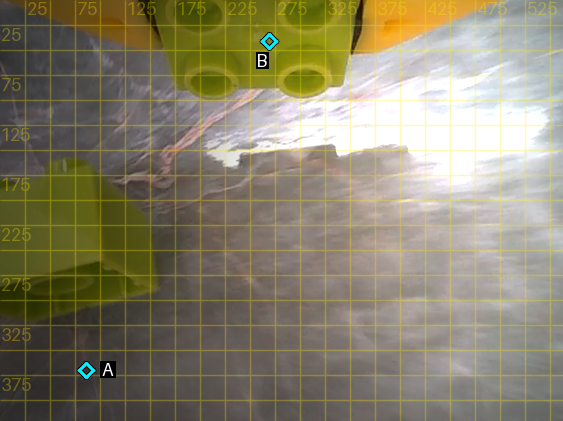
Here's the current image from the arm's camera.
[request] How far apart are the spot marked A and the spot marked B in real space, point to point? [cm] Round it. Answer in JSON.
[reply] {"estimate_cm": 8}
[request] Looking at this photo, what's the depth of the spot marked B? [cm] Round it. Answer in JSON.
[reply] {"estimate_cm": 8}
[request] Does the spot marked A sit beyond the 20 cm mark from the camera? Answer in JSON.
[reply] {"estimate": false}
